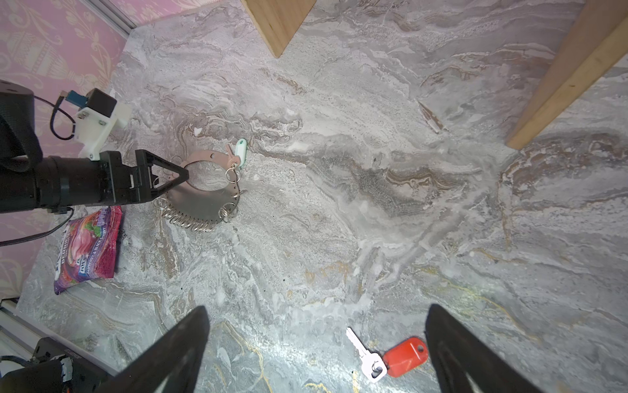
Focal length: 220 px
**To approach the keys at (404, 358) from the side facing the pale green tag at (240, 151), do I come in from the right or left, in the camera view? Format: JSON**
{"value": "left"}

**Would denying that the pale green tag at (240, 151) is to the left of the keys at (404, 358) be a mistake? Format: JSON**
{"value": "yes"}

